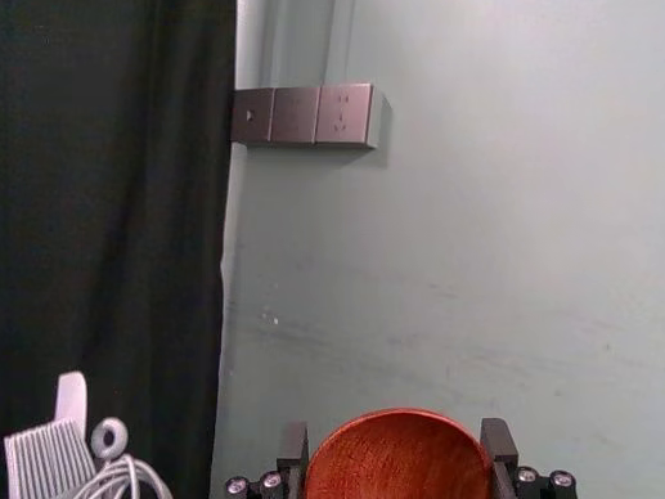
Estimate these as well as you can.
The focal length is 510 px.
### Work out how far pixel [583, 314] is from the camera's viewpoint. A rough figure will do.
Depth: 0.60 m.

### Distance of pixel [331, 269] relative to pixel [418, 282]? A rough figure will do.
Estimated: 0.15 m.

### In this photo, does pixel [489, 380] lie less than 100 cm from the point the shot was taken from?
Yep

